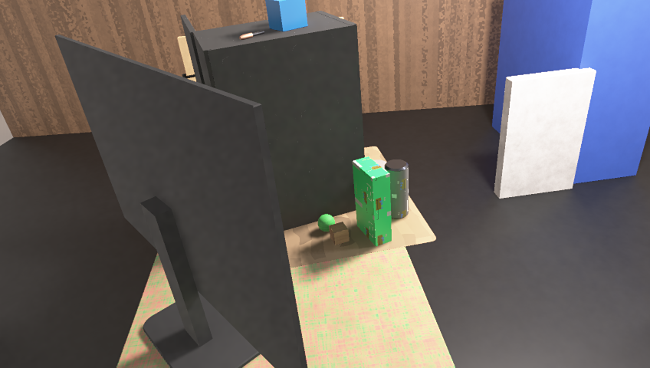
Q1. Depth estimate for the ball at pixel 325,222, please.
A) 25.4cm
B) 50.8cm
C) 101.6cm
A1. C

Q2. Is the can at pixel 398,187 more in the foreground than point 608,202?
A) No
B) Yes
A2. B

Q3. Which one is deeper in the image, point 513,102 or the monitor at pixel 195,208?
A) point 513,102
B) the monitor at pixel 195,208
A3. A

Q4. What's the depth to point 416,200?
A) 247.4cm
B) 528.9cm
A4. A

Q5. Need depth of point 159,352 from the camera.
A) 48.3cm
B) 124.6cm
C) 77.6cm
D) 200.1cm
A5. C

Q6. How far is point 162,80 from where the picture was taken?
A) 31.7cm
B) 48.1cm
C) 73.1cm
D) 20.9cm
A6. B

